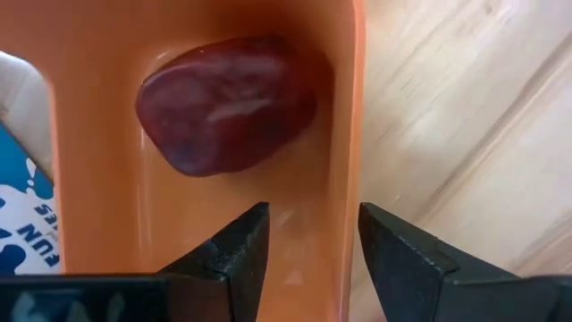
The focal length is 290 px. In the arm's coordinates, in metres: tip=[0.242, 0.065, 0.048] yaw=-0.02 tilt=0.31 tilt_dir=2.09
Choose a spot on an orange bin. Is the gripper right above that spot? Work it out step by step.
Orange bin: at (98, 36)
Where the gripper would land: (323, 188)
Offset right in the picture ≈ -0.112 m
Offset up in the picture ≈ 0.082 m
Picture right, in the arm's axes = (cos(yaw), sin(yaw)) = (cos(-0.02), sin(-0.02)) = (1.000, -0.020)
Picture up, in the arm's axes = (-sin(yaw), cos(yaw)) = (0.020, 1.000)
Move = offset right · picture right + offset up · picture up = -0.112 · (1.000, -0.020) + 0.082 · (0.020, 1.000) = (-0.110, 0.084) m
Target = tip + move = (0.242, 0.065) + (-0.110, 0.084) = (0.132, 0.149) m
Length of the move = √((-0.110)² + 0.084²) = 0.138 m
Lined up (within 0.02 m)? 0.138 ≥ 0.02, so no
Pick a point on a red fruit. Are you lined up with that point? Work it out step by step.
Red fruit: at (228, 102)
Where the gripper would land: (323, 188)
Offset right in the picture ≈ -0.038 m
Offset up in the picture ≈ 0.044 m
Picture right, in the arm's axes = (cos(yaw), sin(yaw)) = (cos(-0.02), sin(-0.02)) = (1.000, -0.020)
Picture up, in the arm's axes = (-sin(yaw), cos(yaw)) = (0.020, 1.000)
Move = offset right · picture right + offset up · picture up = -0.038 · (1.000, -0.020) + 0.044 · (0.020, 1.000) = (-0.037, 0.045) m
Target = tip + move = (0.242, 0.065) + (-0.037, 0.045) = (0.205, 0.110) m
Length of the move = √((-0.037)² + 0.045²) = 0.058 m
Lined up (within 0.02 m)? 0.058 ≥ 0.02, so no
